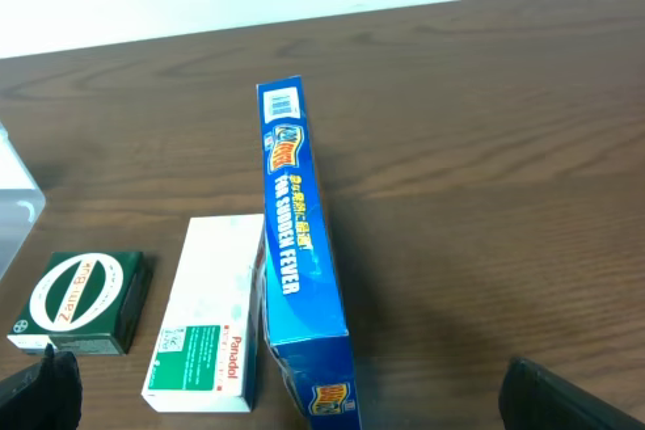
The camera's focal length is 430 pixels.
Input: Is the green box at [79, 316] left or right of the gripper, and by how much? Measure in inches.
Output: 4.7 in left
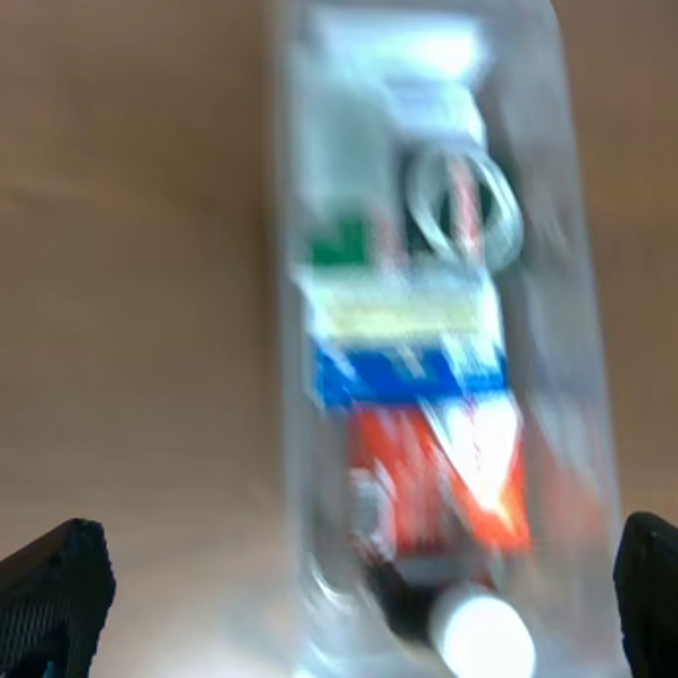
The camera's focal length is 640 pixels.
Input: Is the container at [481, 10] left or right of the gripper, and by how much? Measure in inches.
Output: 2.7 in right
